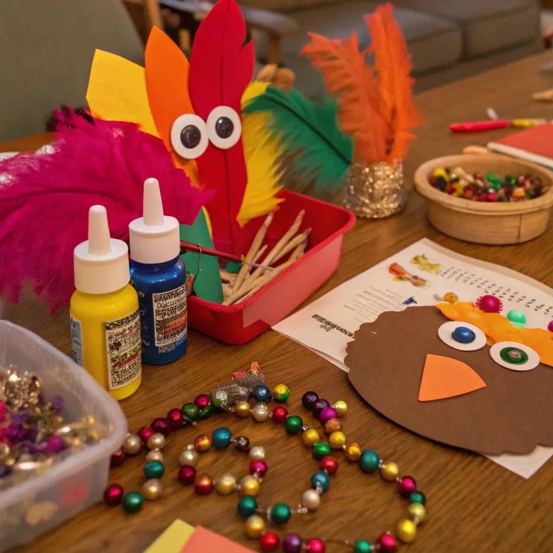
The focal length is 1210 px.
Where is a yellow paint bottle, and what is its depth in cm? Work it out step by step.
Location: (105, 311)
Endpoints: (94, 206), (118, 399)
Size in pixels = sqrt((118 - 94)**2 + (399 - 206)**2) = 194 px
Actual size ~ 12.4 cm
Depth = focal length * actual size / size in pixels = 1210 * 12.4 / 194 = 77.3 cm
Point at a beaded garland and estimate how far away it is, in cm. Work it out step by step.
Location: (261, 468)
Endpoints: (126, 437), (424, 505)
Size in pixels = sqrt((424 - 126)**2 + (505 - 437)**2) = 306 px
Actual size ~ 19.0 cm
Depth = focal length * actual size / size in pixels = 1210 * 19.0 / 306 = 75.1 cm
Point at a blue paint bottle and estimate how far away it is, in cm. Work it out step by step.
Location: (158, 280)
Endpoints: (150, 177), (164, 362)
Size in pixels = sqrt((164 - 150)**2 + (362 - 177)**2) = 186 px
Actual size ~ 12.4 cm
Depth = focal length * actual size / size in pixels = 1210 * 12.4 / 186 = 80.7 cm
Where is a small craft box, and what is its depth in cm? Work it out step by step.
Location: (283, 282)
Endpoints: (216, 338), (341, 207)
Size in pixels = sqrt((341 - 216)**2 + (338 - 207)**2) = 181 px
Actual size ~ 13.7 cm
Depth = focal length * actual size / size in pixels = 1210 * 13.7 / 181 = 91.6 cm
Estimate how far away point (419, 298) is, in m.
0.941
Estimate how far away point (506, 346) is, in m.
0.866
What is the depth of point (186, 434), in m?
0.788
